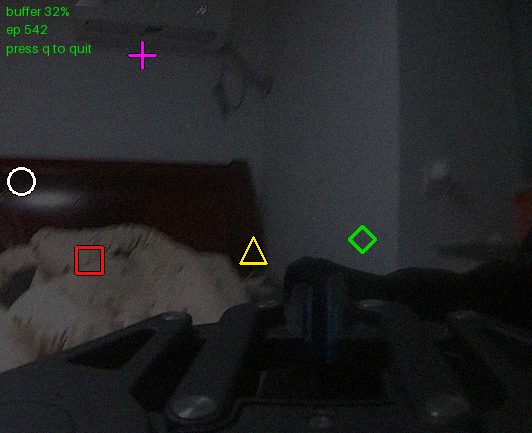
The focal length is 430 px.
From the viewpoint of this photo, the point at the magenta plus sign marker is two hundred eight centimetres away.
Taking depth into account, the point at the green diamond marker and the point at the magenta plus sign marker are one hundred forty-eight centimetres apart.
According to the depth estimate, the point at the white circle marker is one hundred eighty-one centimetres from the camera.
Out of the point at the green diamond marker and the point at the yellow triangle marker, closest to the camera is the point at the green diamond marker.
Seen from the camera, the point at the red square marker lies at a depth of one hundred twenty centimetres.
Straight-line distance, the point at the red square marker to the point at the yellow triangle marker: one hundred nine centimetres.
